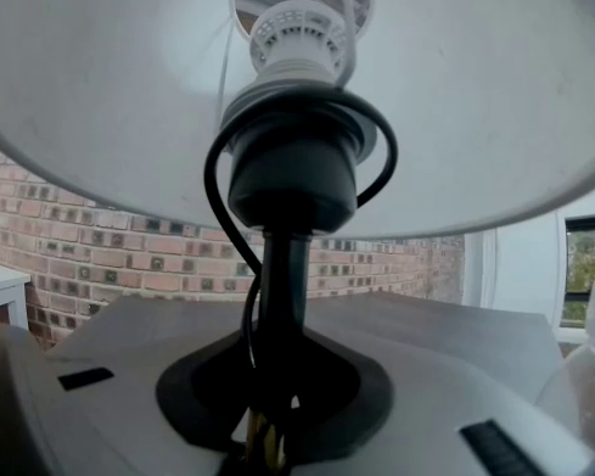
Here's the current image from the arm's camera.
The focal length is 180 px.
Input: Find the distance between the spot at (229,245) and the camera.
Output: The spot at (229,245) sits about 60.4 centimetres away.
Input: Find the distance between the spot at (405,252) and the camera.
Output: The spot at (405,252) sits about 116.4 centimetres away.
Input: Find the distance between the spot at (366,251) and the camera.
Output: The spot at (366,251) sits about 95.3 centimetres away.
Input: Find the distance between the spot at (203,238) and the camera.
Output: The spot at (203,238) sits about 56.1 centimetres away.
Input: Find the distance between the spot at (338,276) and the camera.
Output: The spot at (338,276) sits about 84.7 centimetres away.
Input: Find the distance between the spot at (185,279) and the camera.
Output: The spot at (185,279) sits about 52.6 centimetres away.
